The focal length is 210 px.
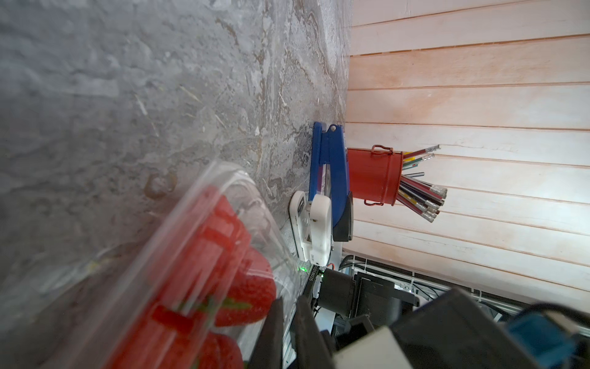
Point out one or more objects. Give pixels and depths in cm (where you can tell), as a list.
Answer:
- red pencil cup (373, 178): 35.9 cm
- clear container (207, 182)

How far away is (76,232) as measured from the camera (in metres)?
0.06

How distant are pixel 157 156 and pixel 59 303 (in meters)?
0.05

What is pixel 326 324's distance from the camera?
1.104ft

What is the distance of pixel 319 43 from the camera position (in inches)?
8.97

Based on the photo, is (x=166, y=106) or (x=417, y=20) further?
(x=417, y=20)

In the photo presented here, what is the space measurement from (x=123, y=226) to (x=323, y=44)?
25.6 cm

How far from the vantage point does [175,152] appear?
0.09 meters

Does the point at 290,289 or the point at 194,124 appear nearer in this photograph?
the point at 194,124

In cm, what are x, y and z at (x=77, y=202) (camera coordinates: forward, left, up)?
(6.1, 6.3, -0.4)

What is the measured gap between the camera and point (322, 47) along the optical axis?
24.0cm

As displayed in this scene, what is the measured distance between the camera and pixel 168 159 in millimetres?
85

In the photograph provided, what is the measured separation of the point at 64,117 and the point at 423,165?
0.59 metres

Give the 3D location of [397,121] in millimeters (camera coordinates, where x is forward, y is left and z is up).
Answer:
(478, -249, 147)

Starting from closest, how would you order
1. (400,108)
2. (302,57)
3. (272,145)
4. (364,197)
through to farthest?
(272,145) → (302,57) → (364,197) → (400,108)

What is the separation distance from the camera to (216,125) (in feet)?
0.35

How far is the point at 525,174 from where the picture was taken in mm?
433

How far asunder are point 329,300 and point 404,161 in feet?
0.87
